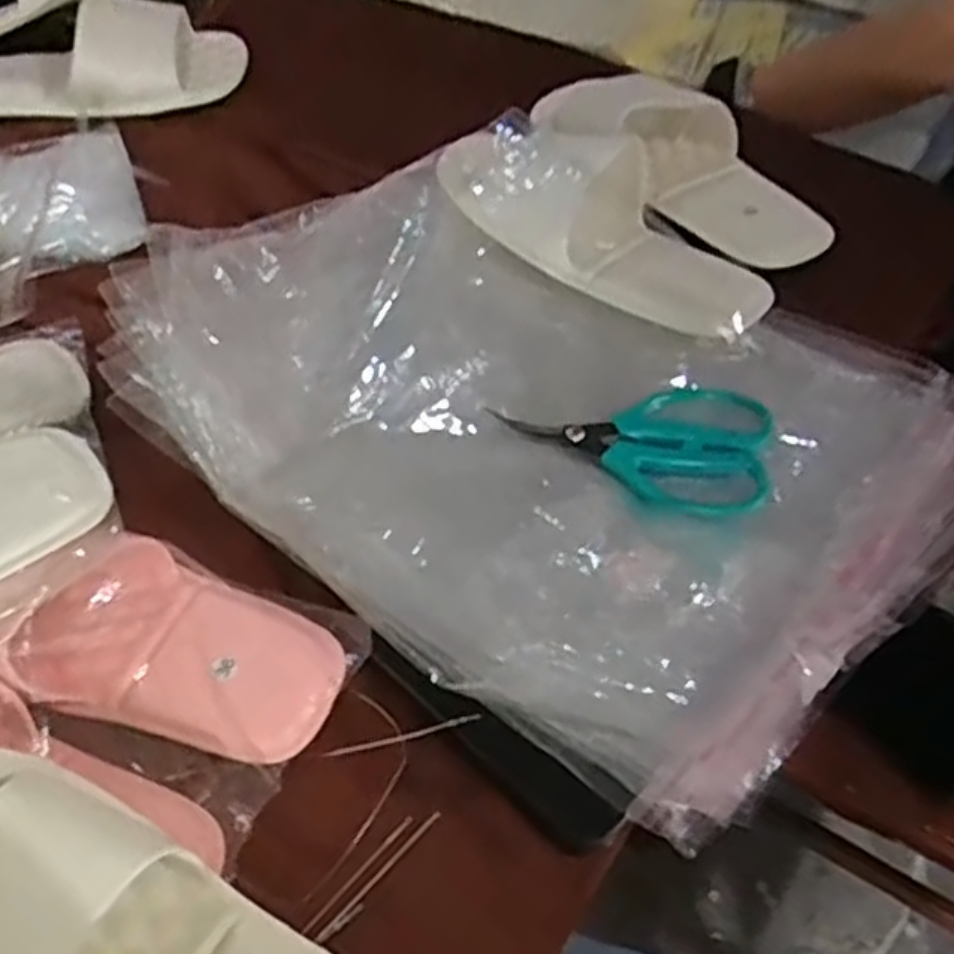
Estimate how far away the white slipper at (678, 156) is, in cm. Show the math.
Edge pixels: (578, 81), (822, 254)
Physical size across the view ≈ 20.2 cm
Apparent size = sqrt((822 - 578)^2 + (254 - 81)^2) = 299 px
Focal length ≈ 950 px
Distance from the camera = focal length * physical size / apparent size = 950 * 20.2 / 299 = 64.2 cm
